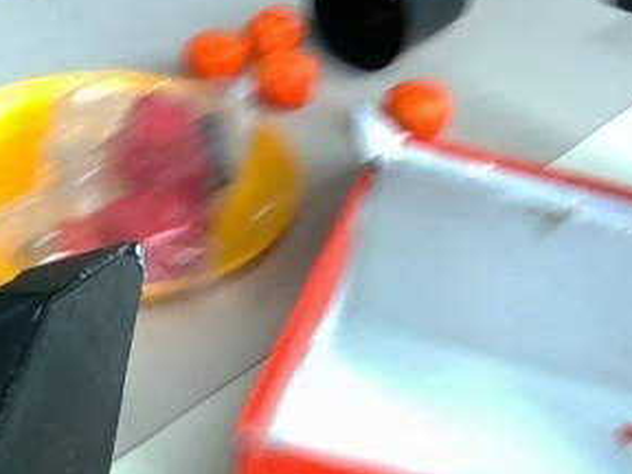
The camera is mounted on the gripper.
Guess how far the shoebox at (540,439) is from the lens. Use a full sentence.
The shoebox at (540,439) has a depth from the camera of 341 millimeters.
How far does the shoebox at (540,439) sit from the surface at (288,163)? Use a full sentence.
The surface at (288,163) and the shoebox at (540,439) are 201 millimeters apart.
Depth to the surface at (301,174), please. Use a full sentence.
Measured from the camera, the surface at (301,174) is 493 millimeters away.
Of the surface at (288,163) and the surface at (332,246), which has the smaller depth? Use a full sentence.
Of the surface at (332,246) and the surface at (288,163), the one nearer the lens is the surface at (332,246).
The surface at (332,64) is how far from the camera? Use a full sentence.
The surface at (332,64) is at a depth of 604 millimeters.
